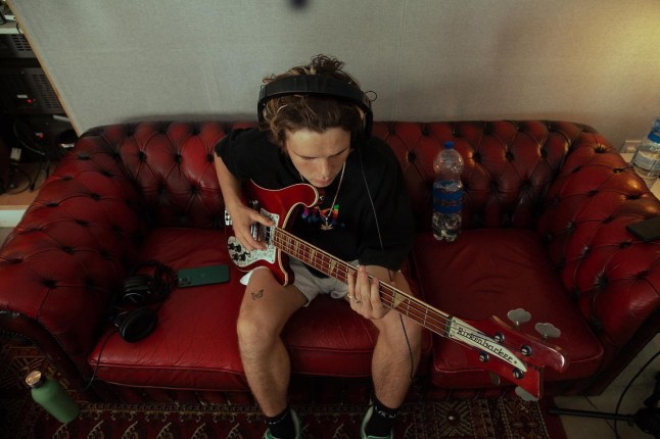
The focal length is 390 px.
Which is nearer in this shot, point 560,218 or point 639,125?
point 560,218

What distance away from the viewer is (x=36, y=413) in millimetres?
1453

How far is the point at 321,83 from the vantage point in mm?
934

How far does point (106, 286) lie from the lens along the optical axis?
1.29m

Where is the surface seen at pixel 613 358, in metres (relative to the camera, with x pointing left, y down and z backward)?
(-0.91, 0.45, -1.25)

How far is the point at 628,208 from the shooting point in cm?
125

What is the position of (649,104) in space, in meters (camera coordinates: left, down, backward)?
(-1.39, -0.50, -1.70)

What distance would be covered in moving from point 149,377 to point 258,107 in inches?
35.4

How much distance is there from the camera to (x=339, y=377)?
1.29 meters

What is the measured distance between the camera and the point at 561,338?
1206 mm

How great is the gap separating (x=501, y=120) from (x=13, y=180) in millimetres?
2570

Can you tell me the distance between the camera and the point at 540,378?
0.85 metres

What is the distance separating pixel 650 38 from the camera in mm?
1513

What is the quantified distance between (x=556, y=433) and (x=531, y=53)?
4.67ft

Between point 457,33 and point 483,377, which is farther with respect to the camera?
point 457,33

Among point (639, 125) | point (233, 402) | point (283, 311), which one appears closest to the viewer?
point (283, 311)

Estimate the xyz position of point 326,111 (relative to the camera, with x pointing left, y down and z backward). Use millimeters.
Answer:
(9, -264, -956)

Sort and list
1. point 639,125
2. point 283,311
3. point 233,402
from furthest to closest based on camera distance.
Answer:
point 639,125
point 233,402
point 283,311

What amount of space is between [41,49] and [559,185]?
209cm

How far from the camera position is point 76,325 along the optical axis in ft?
3.76

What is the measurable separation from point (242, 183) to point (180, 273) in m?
0.40

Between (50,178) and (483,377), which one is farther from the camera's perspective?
(50,178)

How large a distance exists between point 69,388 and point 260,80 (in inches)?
56.8
